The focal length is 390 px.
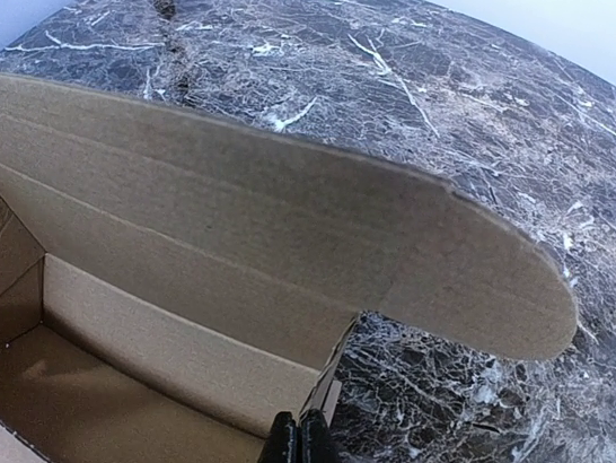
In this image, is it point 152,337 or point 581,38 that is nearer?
point 152,337

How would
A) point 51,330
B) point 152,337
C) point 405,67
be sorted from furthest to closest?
1. point 405,67
2. point 51,330
3. point 152,337

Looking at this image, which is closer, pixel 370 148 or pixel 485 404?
pixel 485 404

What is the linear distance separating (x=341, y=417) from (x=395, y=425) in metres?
0.029

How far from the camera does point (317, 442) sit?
0.076 metres

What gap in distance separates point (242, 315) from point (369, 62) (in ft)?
1.012

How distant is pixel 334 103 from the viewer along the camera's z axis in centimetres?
31.2

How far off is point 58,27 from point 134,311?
19.54 inches

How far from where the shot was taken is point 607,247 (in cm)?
24.3

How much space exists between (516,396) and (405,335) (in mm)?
77

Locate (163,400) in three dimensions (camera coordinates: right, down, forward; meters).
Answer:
(-0.068, 0.080, 0.163)

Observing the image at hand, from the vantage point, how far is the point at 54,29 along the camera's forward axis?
1.350 feet

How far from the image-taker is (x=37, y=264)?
16.8cm

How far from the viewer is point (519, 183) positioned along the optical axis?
0.895ft

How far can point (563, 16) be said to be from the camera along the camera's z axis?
387 mm

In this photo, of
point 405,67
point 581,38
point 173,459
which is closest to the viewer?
point 173,459

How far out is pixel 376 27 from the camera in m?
0.394

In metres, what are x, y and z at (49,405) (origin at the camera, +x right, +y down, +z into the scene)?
(-0.118, 0.080, 0.137)

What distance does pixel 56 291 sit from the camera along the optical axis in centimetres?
17.4

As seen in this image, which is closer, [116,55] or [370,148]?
[370,148]

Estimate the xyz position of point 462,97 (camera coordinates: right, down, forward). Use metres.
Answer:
(0.144, -0.125, 0.328)

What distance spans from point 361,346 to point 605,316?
0.180 metres

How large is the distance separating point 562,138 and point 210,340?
0.350 m
